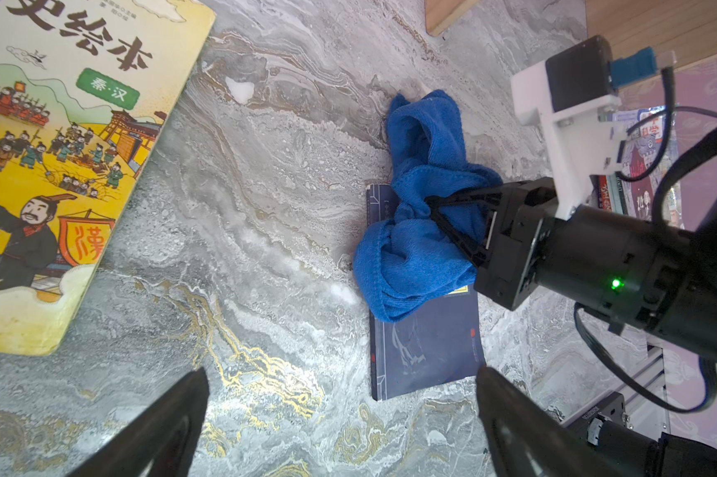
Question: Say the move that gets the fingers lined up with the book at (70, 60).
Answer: Left by 16.7cm; up by 9.6cm.

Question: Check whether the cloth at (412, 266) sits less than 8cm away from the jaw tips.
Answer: No.

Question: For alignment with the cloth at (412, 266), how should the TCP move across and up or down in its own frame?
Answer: Right by 5.6cm; down by 4.0cm.

